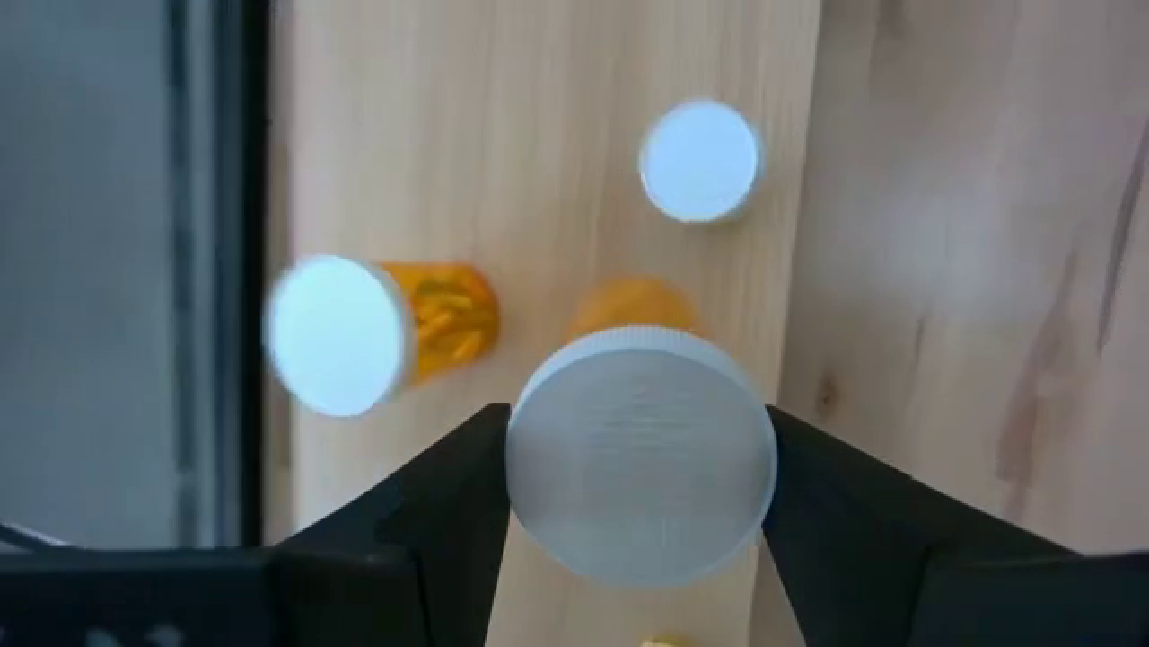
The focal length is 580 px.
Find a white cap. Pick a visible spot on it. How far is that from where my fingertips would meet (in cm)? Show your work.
Where the fingertips would meet: pixel (633, 431), depth ≈ 11.0 cm
White cap: pixel (699, 160), depth ≈ 12.8 cm
Forward = object depth − fingertip depth = 12.8 − 11.0 = 1.8 cm
Right of the fingertips ≈ 1.6 cm
Down from the fingertips ≈ -5.6 cm
Straight-line distance = √(forward² + right² + down²) = √(1.8² + 1.6² + (-5.6)²) = 6.1 cm
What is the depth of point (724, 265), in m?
0.189
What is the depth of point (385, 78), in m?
0.218
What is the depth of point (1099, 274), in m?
0.194
